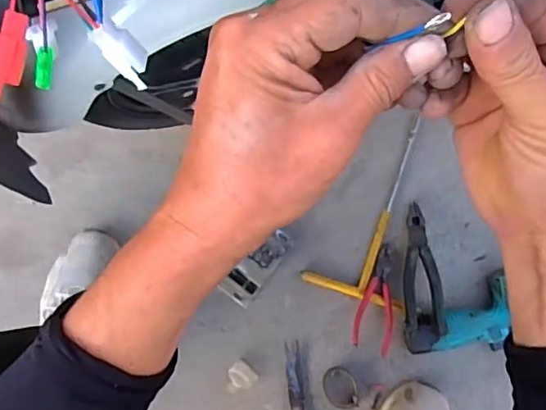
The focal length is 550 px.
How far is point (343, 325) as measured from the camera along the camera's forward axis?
2.584 feet

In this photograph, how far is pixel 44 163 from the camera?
79.8cm

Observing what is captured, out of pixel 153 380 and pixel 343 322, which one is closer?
pixel 153 380

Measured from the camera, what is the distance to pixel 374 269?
792mm

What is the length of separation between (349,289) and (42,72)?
60.3 cm

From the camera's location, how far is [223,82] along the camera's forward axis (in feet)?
0.689

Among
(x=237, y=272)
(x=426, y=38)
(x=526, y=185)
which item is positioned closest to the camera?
(x=426, y=38)

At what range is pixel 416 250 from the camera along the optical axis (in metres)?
0.781

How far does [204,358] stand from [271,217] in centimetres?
61.5

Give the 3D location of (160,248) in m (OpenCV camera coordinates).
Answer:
(-0.048, 0.018, 0.233)

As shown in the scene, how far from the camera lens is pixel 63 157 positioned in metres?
0.808

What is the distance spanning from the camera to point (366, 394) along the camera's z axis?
2.549 feet

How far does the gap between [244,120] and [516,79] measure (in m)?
0.110

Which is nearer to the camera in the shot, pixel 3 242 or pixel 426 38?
pixel 426 38

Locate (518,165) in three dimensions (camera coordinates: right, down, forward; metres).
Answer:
(0.106, -0.017, 0.238)

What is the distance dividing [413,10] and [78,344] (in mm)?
194

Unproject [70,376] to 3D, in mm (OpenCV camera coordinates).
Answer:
(-86, 73, 234)

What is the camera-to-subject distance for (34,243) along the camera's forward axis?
813 millimetres

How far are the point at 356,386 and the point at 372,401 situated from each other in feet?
0.100

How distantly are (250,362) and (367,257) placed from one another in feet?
0.730

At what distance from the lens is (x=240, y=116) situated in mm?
209

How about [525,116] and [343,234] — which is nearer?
[525,116]

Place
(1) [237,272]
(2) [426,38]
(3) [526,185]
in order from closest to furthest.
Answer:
1. (2) [426,38]
2. (3) [526,185]
3. (1) [237,272]
